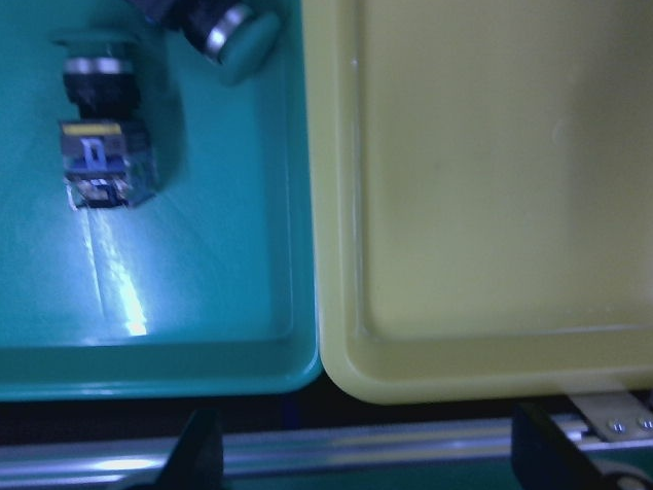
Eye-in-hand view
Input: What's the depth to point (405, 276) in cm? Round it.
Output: Somewhere near 26 centimeters.
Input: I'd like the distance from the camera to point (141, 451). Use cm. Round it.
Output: Depth: 23 centimeters.
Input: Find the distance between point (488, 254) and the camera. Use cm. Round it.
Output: About 26 centimeters from the camera.
